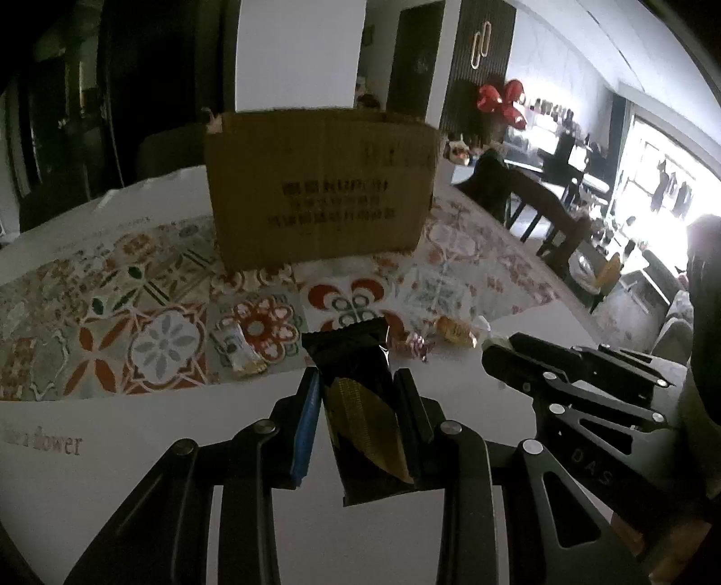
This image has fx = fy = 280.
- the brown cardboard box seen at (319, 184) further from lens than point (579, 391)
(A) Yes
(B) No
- A
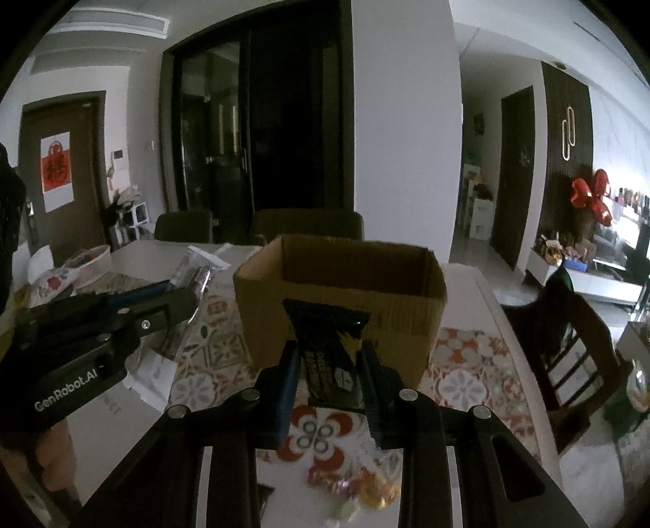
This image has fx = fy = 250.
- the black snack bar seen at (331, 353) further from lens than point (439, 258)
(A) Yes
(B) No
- B
